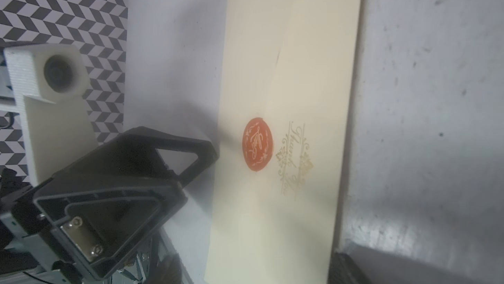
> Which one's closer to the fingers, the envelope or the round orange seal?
round orange seal
